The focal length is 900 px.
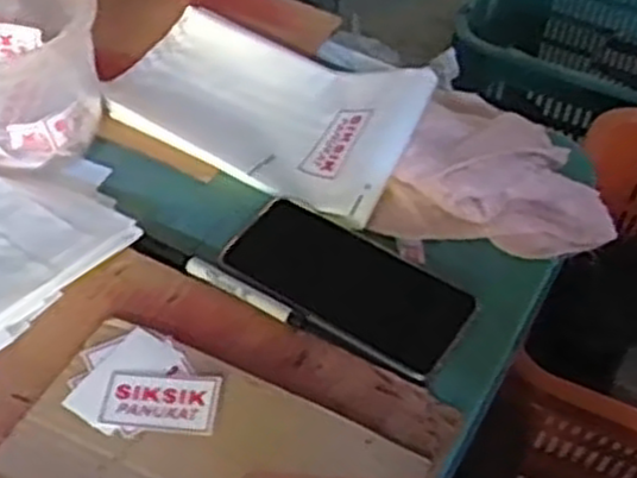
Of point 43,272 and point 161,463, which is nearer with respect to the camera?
point 161,463

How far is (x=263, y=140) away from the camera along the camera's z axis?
26.71 inches

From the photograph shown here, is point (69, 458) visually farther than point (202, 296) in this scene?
No

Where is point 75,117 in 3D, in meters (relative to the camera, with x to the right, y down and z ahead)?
(-0.169, -0.085, 0.640)

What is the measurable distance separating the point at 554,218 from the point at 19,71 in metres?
0.367

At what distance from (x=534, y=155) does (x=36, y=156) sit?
34.6cm

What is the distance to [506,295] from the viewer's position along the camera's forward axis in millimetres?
591

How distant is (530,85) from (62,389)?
61.2 centimetres

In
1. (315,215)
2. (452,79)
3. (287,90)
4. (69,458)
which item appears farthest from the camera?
(452,79)

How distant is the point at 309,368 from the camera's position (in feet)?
1.784

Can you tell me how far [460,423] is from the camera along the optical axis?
525 mm

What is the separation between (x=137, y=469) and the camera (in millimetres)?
496

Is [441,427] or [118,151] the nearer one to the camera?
[441,427]

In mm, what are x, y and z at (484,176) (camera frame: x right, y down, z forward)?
(114, -43, 618)

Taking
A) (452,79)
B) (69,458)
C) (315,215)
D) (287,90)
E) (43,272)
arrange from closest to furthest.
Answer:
1. (69,458)
2. (43,272)
3. (315,215)
4. (287,90)
5. (452,79)

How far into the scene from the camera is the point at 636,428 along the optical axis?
0.660 meters

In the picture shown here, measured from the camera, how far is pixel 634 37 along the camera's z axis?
1205mm

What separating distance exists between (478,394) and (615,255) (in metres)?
0.376

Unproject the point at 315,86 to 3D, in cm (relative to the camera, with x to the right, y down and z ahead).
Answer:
(-0.2, -11.8, 70.7)

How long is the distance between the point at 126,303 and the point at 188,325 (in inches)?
1.68

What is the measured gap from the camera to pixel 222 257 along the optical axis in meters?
0.592

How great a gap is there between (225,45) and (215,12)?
77mm

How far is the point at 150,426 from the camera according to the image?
511 mm
